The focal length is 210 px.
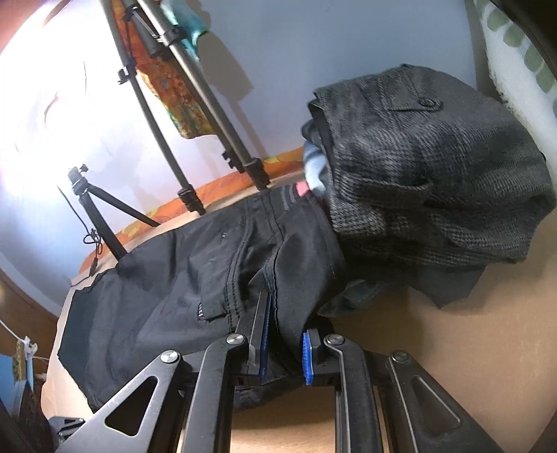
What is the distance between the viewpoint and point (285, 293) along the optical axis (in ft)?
0.356

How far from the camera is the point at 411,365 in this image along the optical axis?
59 millimetres

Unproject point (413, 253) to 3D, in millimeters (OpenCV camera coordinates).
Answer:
(82, 8, 114)

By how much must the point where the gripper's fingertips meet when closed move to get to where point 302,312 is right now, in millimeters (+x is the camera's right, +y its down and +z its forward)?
(9, -2, -31)

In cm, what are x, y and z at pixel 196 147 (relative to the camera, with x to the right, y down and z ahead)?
(-14.0, -15.4, 31.4)

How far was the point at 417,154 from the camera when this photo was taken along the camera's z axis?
88 mm

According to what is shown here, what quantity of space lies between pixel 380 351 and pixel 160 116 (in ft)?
1.311

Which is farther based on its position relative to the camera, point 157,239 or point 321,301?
point 157,239

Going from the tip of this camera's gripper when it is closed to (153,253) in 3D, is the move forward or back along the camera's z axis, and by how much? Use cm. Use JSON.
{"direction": "forward", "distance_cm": 13.0}

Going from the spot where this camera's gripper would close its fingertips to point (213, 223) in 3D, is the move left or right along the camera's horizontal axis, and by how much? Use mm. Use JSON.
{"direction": "left", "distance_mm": 80}

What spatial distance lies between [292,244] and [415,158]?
3.32 inches

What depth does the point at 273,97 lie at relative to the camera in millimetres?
266

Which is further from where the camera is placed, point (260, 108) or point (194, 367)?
point (260, 108)

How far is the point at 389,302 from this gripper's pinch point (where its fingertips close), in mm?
80

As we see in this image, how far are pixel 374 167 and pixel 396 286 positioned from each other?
8.2 cm

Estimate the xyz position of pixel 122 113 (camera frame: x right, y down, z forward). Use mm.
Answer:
(-263, -211, 235)

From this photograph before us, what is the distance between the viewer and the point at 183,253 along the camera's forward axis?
243mm

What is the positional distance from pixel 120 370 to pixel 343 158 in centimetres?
28.6

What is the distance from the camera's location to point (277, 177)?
0.294 m

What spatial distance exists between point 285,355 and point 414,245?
98 mm

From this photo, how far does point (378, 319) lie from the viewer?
0.443 ft

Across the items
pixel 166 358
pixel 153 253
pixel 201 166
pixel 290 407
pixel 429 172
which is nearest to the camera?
pixel 166 358

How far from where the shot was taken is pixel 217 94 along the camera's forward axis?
0.835ft

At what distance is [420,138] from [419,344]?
5.14 inches

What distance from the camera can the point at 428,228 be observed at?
10.1 cm

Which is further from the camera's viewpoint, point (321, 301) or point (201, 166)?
point (201, 166)

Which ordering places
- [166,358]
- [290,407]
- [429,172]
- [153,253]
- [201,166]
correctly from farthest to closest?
[201,166] > [153,253] > [290,407] > [429,172] > [166,358]
